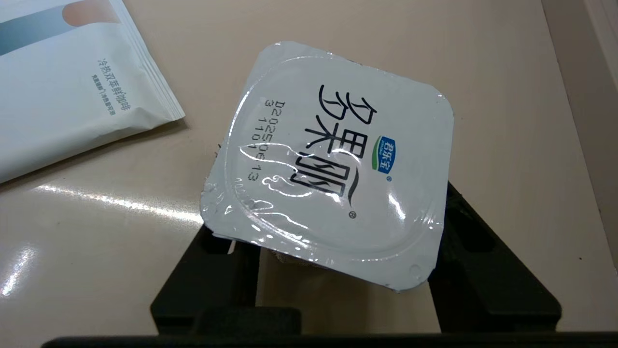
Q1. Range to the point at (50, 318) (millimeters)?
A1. 106 millimeters

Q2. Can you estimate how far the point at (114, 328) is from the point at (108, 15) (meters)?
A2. 0.144 meters

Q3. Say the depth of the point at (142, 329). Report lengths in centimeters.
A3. 11.1 centimeters

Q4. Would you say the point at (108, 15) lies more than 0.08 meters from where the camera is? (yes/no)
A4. yes

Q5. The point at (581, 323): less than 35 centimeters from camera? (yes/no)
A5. yes

